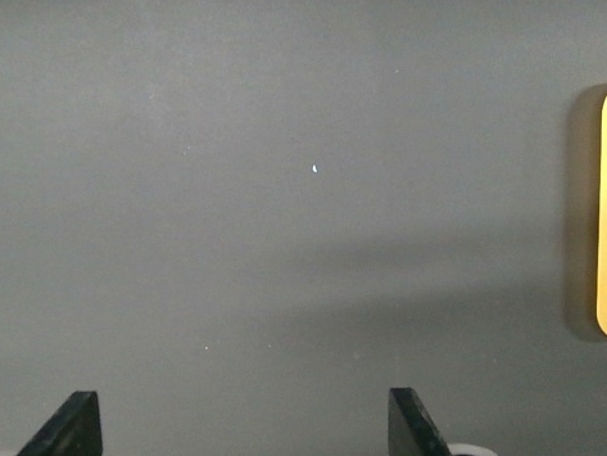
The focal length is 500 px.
How far is point (155, 93) from where the picture was taken?
=> 47.7 centimetres
Tell me which of point (318, 410) and point (180, 27) sits nearer to the lens.
=> Point (180, 27)
camera to point (48, 139) distance pls
=> 48.1 centimetres
